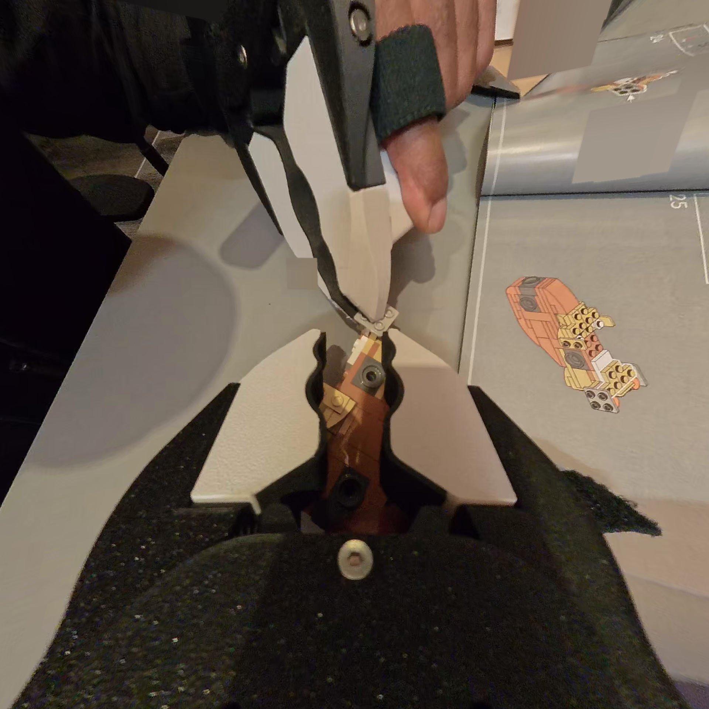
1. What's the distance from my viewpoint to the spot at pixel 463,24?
0.111 m or so.
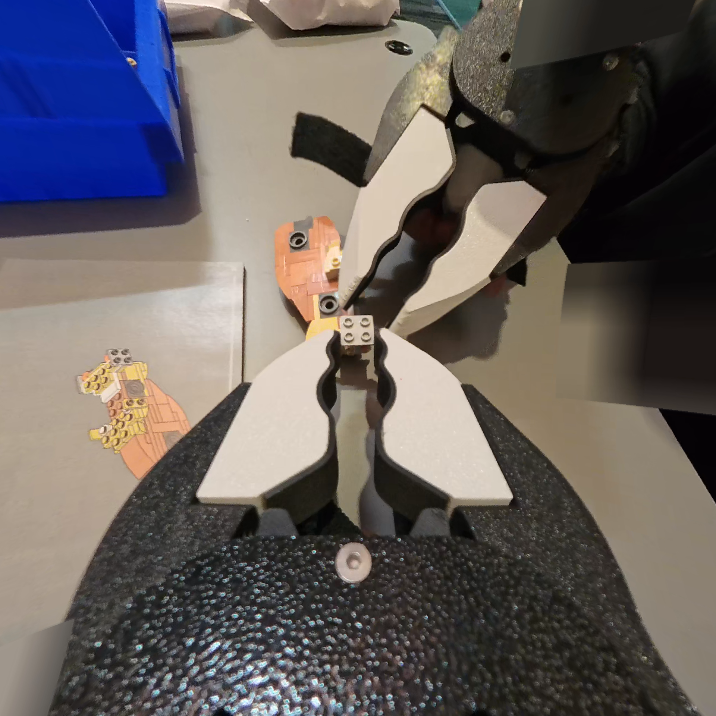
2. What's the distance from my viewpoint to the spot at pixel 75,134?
0.163 m or so.
